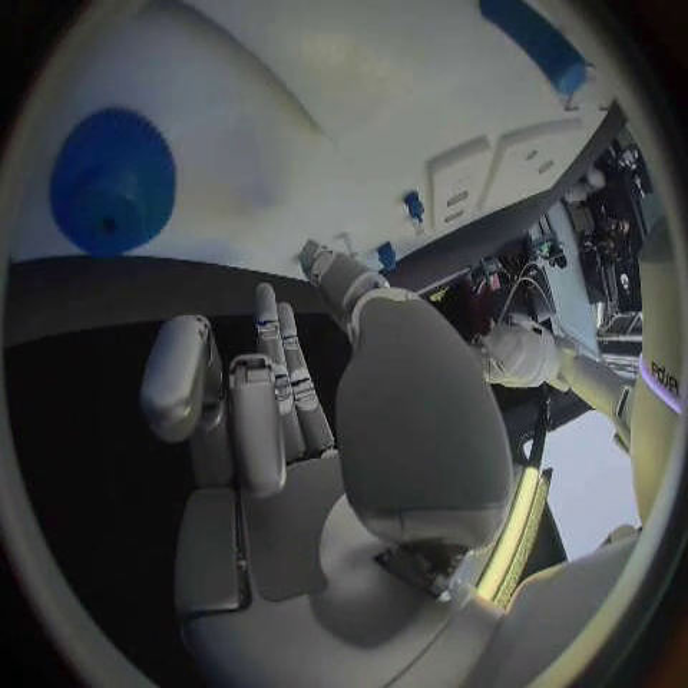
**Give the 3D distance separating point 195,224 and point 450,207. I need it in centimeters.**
22.8cm

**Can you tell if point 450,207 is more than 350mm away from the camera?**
no

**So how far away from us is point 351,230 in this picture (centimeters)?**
17.4cm

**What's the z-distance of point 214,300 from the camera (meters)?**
0.199m

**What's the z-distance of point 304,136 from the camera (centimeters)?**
7.3cm

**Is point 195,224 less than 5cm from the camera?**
no

